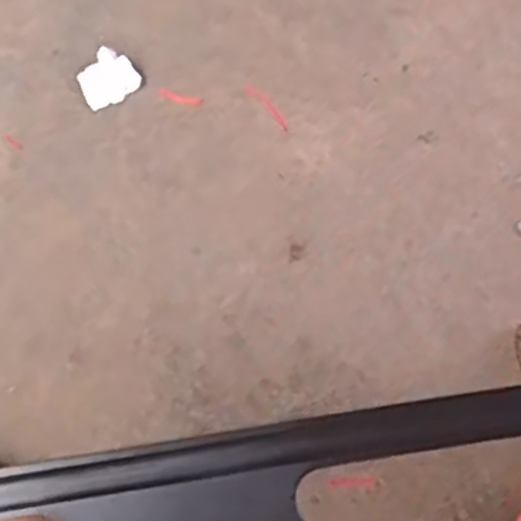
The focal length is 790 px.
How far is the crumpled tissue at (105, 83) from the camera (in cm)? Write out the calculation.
Endpoints: (85, 102), (132, 62)
Actual size ≈ 7.0 cm
Size in the image = √((132 - 85)² + (102 - 62)²) = 62 px
Depth = focal length · actual size / size in the image = 790 · 7.0 / 62 = 89.2 cm
